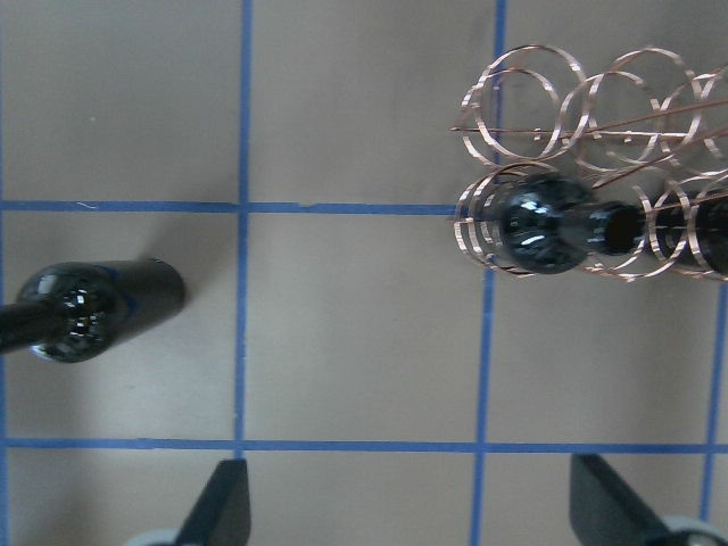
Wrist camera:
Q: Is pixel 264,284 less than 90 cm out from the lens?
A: Yep
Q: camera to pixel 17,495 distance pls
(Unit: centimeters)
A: Approximately 53.6 cm
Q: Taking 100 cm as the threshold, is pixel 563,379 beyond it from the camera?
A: Nope
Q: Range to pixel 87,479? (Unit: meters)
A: Approximately 0.537 m
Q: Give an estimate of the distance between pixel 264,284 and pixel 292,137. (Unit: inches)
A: Approximately 5.8 in
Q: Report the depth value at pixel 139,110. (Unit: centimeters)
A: Approximately 51.2 cm
